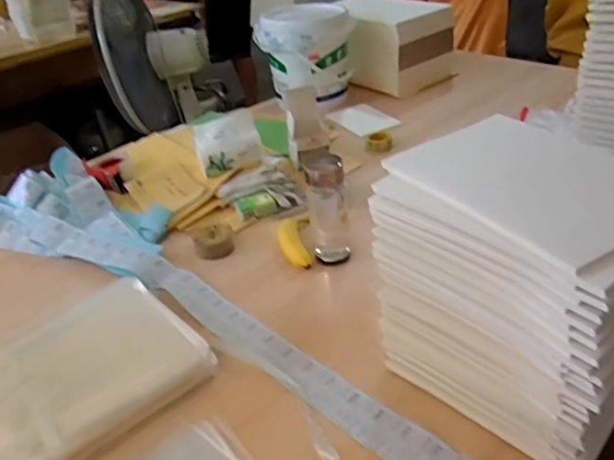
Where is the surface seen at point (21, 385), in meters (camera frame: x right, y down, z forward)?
(-0.373, 0.204, 0.705)

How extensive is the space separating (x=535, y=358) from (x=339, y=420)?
26.0 cm

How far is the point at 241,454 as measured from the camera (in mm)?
625

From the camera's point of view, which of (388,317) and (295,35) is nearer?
(388,317)

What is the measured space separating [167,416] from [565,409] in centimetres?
47.2

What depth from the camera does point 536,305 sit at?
0.458 meters

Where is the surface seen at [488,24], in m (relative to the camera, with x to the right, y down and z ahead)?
(0.880, -0.998, 2.498)

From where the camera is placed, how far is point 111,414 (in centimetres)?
67.1

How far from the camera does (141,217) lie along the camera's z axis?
3.466ft

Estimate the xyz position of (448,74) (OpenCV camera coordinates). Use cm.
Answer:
(44.3, -48.4, 161.3)

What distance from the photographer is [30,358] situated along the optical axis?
2.455 ft

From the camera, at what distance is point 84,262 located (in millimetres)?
991

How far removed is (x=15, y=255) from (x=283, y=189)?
1.758 feet

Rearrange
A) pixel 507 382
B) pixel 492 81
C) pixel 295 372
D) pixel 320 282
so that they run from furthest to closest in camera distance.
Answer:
pixel 492 81, pixel 320 282, pixel 295 372, pixel 507 382

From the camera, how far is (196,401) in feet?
2.271

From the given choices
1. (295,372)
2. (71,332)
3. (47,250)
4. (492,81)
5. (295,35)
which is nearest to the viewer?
(295,372)

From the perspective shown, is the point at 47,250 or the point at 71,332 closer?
the point at 71,332

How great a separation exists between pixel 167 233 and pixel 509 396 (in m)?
0.709

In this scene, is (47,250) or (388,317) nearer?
(388,317)

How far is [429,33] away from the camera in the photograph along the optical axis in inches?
63.80

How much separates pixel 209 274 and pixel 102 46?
0.745m

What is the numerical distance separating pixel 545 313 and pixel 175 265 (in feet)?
2.162

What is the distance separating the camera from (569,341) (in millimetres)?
440
